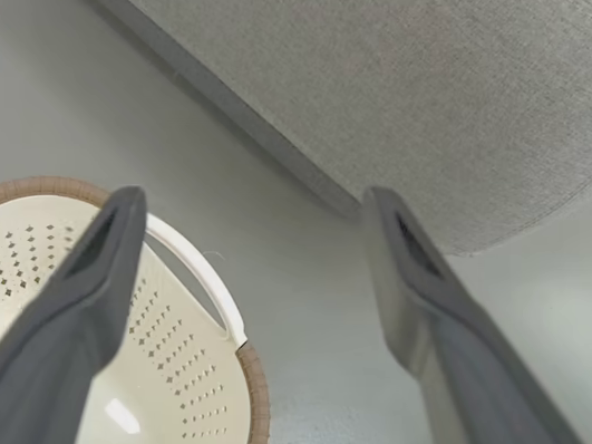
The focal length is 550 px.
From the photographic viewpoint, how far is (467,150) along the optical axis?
0.33 m

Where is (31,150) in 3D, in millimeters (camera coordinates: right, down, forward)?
(-218, -59, 430)

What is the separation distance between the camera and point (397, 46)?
31.1 cm

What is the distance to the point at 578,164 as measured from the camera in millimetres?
320

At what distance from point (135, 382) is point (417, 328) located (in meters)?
0.35

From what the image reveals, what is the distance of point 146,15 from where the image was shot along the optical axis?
1.356 feet

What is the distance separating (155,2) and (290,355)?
295mm

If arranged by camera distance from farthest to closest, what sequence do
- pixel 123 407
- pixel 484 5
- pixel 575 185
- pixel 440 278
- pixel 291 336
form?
pixel 291 336 → pixel 123 407 → pixel 575 185 → pixel 484 5 → pixel 440 278

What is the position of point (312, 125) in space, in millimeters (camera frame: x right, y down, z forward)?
(12, -68, 386)

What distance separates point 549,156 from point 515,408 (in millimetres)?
276

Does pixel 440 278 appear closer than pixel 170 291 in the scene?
Yes

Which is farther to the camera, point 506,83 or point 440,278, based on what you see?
point 506,83

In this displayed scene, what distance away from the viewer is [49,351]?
74 mm

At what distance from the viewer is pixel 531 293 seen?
0.56m

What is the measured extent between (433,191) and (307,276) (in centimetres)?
15.8

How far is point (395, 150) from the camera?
0.36m

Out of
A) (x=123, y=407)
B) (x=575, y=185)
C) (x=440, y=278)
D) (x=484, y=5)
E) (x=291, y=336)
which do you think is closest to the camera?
(x=440, y=278)

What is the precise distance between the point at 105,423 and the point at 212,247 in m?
0.16

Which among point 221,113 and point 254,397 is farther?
point 221,113

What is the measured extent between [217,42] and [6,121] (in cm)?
19.7

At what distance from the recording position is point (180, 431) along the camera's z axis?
0.38m

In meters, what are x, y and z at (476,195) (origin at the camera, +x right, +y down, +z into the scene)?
(0.110, -0.017, 0.348)

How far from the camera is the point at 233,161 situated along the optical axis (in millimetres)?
497
